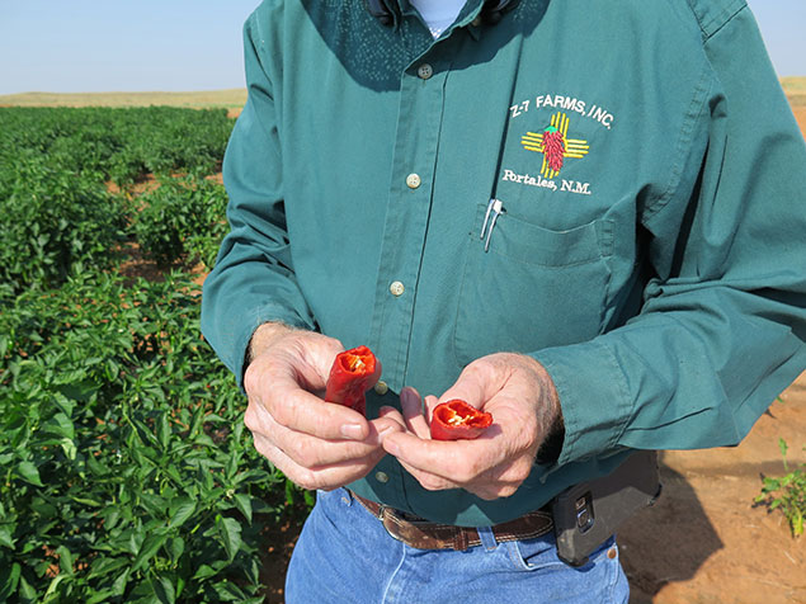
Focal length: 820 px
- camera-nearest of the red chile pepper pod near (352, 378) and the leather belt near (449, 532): The red chile pepper pod.
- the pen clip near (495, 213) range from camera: 66 cm.
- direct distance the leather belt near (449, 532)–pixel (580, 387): 21 cm.
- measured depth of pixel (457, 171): 66 cm.
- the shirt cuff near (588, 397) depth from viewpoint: 62 cm.
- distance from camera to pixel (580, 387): 62 cm.
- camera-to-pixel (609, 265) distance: 66 cm.
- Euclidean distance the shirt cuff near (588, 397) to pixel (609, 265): 11 cm.
